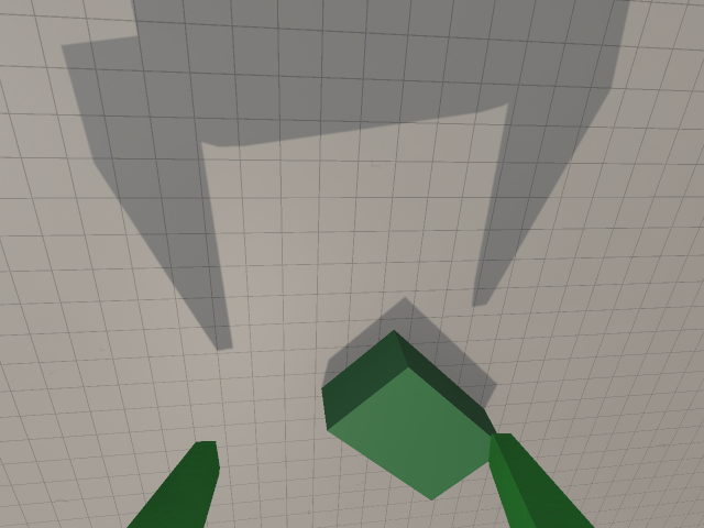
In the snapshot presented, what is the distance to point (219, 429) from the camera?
7.06 inches

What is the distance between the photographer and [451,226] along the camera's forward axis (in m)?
0.154

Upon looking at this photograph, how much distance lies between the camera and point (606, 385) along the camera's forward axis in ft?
0.655

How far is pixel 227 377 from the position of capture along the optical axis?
0.553ft

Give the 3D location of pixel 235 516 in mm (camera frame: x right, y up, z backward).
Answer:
(-49, -108, -204)

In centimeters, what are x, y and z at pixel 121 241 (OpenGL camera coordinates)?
(-6.7, 0.7, -14.0)

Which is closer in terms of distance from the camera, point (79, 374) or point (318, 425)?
point (79, 374)

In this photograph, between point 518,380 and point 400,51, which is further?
point 518,380

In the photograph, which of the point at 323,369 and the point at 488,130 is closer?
the point at 488,130

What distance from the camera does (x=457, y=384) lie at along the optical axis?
0.187 metres

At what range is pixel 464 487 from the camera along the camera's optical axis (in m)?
0.218

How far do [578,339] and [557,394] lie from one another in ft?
0.092

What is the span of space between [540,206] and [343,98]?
0.073m

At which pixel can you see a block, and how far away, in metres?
[408,417], 0.162 metres

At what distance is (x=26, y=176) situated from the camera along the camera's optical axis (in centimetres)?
12.8

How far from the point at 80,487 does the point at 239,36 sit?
6.82 inches

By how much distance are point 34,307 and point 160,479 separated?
8.5 cm

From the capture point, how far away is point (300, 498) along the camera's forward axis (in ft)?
0.671
